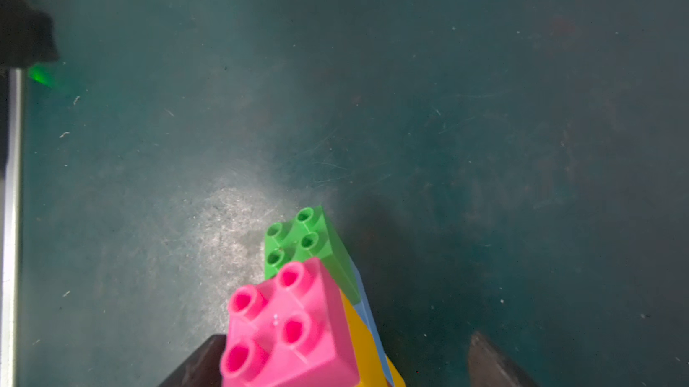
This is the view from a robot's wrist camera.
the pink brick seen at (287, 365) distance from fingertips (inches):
1.1
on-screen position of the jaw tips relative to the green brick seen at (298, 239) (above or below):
below
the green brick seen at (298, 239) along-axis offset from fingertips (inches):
1.6
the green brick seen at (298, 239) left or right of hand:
left
